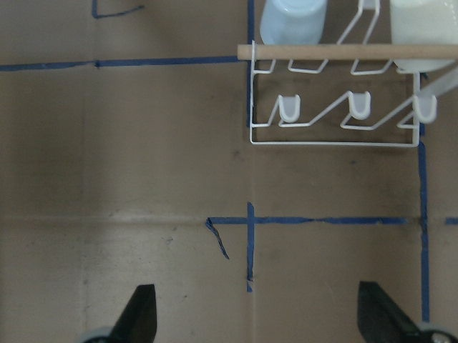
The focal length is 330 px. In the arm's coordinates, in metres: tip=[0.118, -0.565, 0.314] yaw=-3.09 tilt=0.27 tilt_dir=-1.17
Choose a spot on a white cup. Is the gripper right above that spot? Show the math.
White cup: pixel (290, 21)
Going straight down, the gripper lands at: (262, 243)
Gap right in the picture ≈ 0.039 m
Gap up in the picture ≈ 0.232 m
Picture right, in the arm's axes = (cos(yaw), sin(yaw)) = (cos(-3.09), sin(-3.09)) = (-0.999, -0.052)
Picture up, in the arm's axes = (-sin(yaw), cos(yaw)) = (0.052, -0.999)
Move = gap right × picture right + gap up × picture up = 0.039 × (-0.999, -0.052) + 0.232 × (0.052, -0.999) = (-0.027, -0.234) m
Target = tip + move = (0.118, -0.565) + (-0.027, -0.234) = (0.091, -0.799) m
Distance to move = √((-0.027)² + (-0.234)²) = 0.236 m
Lined up (within 0.02 m)? 0.236 ≥ 0.02, so no
